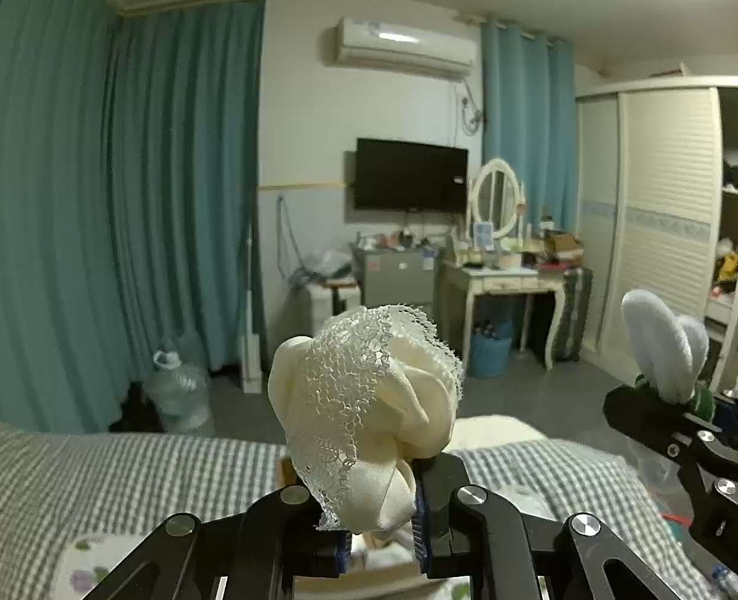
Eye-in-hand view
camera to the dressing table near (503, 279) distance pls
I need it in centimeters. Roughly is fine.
209 cm
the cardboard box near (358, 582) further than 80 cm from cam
No
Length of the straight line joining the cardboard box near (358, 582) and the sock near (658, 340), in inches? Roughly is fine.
15 in
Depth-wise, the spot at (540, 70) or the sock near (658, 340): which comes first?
The sock near (658, 340)
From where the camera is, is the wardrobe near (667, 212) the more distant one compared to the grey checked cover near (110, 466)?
Yes
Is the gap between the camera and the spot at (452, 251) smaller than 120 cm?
No
